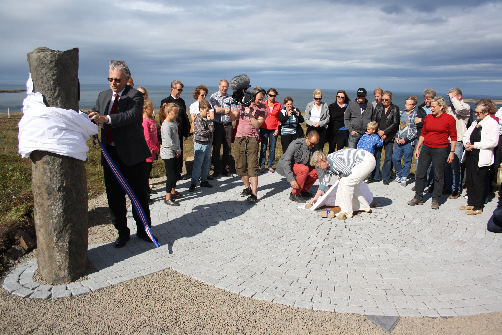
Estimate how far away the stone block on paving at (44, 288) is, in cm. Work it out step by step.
Edge pixels: (35, 289), (52, 285)
Physical size ≈ 18.9 cm
Apparent size = √((52 - 35)² + (289 - 285)²) = 17 px
Focal length ≈ 320 px
Depth = focal length · physical size / apparent size = 320 · 18.9 / 17 = 355.8 cm
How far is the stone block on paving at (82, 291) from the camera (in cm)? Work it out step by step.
Edge pixels: (71, 293), (89, 288)
Physical size ≈ 19.1 cm
Apparent size = √((89 - 71)² + (293 - 288)²) = 19 px
Depth = focal length · physical size / apparent size = 320 · 19.1 / 19 = 321.7 cm
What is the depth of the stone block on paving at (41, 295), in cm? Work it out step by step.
Edge pixels: (31, 294), (50, 294)
Physical size ≈ 19.6 cm
Apparent size = 50 - 31 = 19 px
Depth = focal length · physical size / apparent size = 320 · 19.6 / 19 = 330.1 cm
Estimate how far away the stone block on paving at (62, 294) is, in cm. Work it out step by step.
Edge pixels: (51, 294), (70, 293)
Physical size ≈ 19.4 cm
Apparent size = √((70 - 51)² + (294 - 293)²) = 19 px
Depth = focal length · physical size / apparent size = 320 · 19.4 / 19 = 326.7 cm
